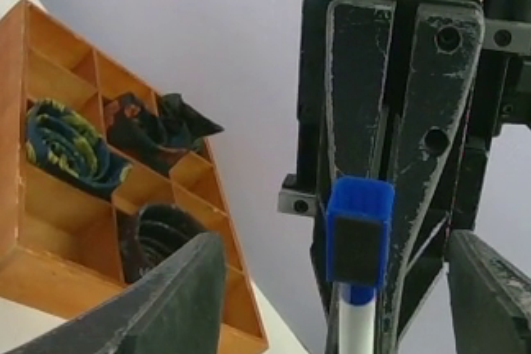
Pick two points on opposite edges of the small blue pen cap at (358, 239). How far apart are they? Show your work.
Actual size ≈ 1.3 cm
Opposite edges: (327, 236), (389, 243)
Size in pixels = sqrt((389 - 327)^2 + (243 - 236)^2) = 62 px
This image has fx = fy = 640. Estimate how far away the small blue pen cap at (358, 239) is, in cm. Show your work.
Distance = focal length * actual size / size in pixels = 640 * 1.3 / 62 = 13.4 cm
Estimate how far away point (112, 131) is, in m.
0.61
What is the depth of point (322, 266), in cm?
23.4
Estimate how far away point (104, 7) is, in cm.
84.4
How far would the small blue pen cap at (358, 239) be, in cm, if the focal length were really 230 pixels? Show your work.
Distance = focal length * actual size / size in pixels = 230 * 1.3 / 62 = 4.8 cm
